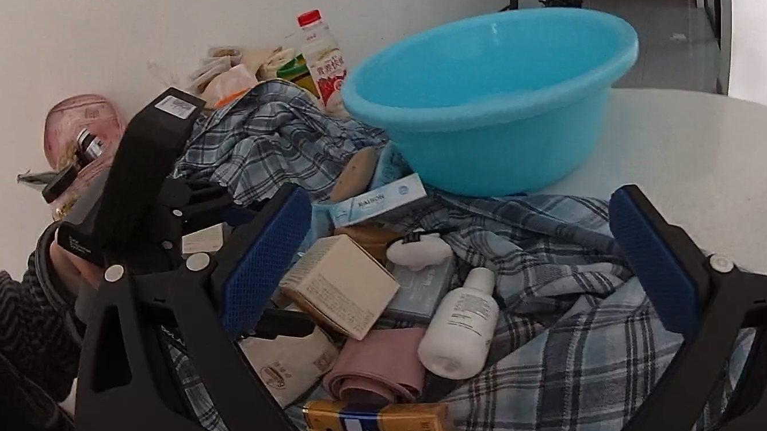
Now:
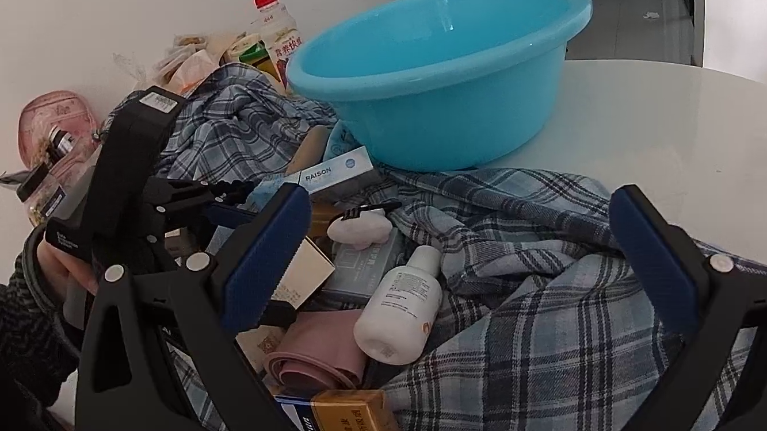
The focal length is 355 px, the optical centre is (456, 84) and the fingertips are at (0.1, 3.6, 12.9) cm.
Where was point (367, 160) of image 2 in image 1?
[420, 186]
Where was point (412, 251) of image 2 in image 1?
[467, 273]
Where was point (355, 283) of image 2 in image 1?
[410, 302]
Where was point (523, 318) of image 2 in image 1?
[578, 334]
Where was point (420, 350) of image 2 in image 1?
[482, 365]
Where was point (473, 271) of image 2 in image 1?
[532, 292]
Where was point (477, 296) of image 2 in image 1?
[531, 314]
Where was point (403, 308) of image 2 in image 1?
[468, 327]
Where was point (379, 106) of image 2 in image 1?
[434, 136]
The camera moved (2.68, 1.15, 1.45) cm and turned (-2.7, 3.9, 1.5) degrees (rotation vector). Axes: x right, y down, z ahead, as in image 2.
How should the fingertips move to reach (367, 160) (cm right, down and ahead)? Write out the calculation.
Match in image 1: (420, 186)
Lens distortion: too large to triangulate
Depth ≈ 28.7 cm
Right of the camera ≈ -7.5 cm
Down from the camera ≈ 6.4 cm
From the fingertips = (right, down, depth) − fingertips = (-7.5, 6.4, 28.7) − (0.1, 3.6, 12.9) = (-7.6, 2.8, 15.8) cm
Between the fingers? no
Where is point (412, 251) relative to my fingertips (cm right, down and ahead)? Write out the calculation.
Match in image 1: (467, 273)
Lens distortion: too large to triangulate
Depth ≈ 24.0 cm
Right of the camera ≈ -3.3 cm
Down from the camera ≈ 12.4 cm
From the fingertips = (right, down, depth) − fingertips = (-3.3, 12.4, 24.0) − (0.1, 3.6, 12.9) = (-3.4, 8.8, 11.1) cm
Between the fingers? no
